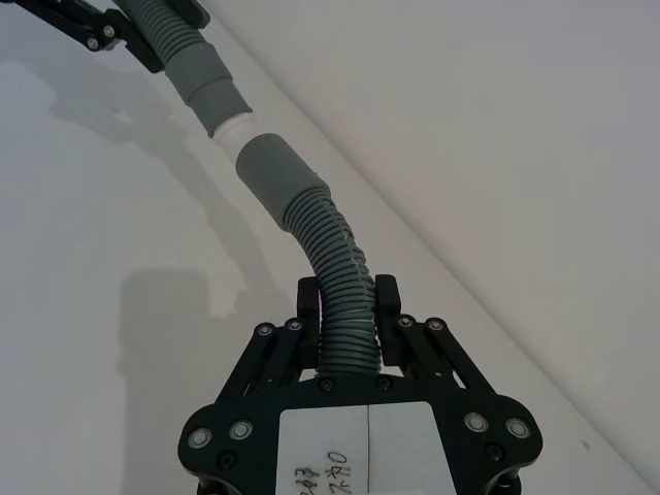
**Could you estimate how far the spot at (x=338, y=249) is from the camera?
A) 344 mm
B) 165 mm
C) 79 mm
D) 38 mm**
B

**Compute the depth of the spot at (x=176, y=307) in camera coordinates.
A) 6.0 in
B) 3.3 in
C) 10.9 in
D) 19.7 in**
C

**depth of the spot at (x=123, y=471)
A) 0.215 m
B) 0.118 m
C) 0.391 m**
A

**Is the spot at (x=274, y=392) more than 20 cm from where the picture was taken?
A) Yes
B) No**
B

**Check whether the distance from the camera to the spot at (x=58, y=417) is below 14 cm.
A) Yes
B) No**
B

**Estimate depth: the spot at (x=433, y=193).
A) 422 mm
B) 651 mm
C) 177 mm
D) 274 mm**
A

